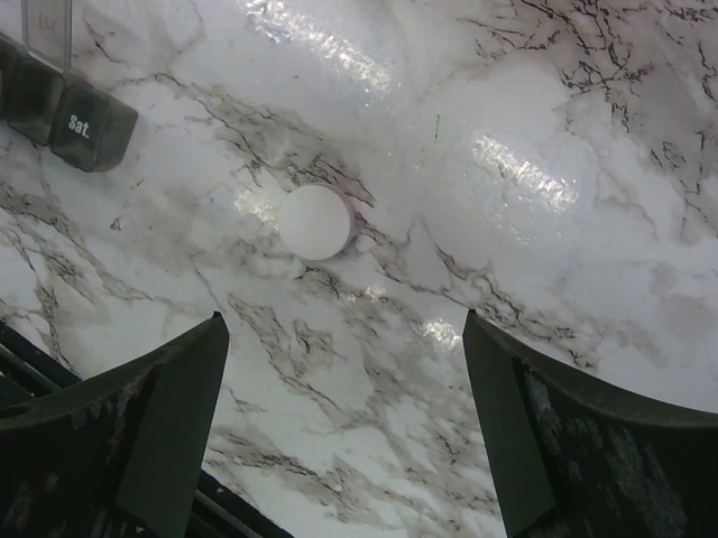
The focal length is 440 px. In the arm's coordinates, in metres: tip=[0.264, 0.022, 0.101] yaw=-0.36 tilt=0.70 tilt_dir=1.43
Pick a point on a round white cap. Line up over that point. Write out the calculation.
Round white cap: pixel (315, 213)
Spot straight below the gripper: (379, 276)
Gap right in the picture ~ -0.031 m
Gap up in the picture ~ 0.034 m
Picture right, in the arm's axes = (cos(yaw), sin(yaw)) = (cos(-0.36), sin(-0.36)) = (0.936, -0.352)
Picture up, in the arm's axes = (-sin(yaw), cos(yaw)) = (0.352, 0.936)
Move = gap right * picture right + gap up * picture up = -0.031 * (0.936, -0.352) + 0.034 * (0.352, 0.936) = (-0.017, 0.043) m
Goal = tip + move = (0.264, 0.022) + (-0.017, 0.043) = (0.247, 0.065) m
Distance to move = sqrt((-0.017)**2 + 0.043**2) = 0.046 m
Already lined up (within 0.02 m)? 0.046 >= 0.02, so no
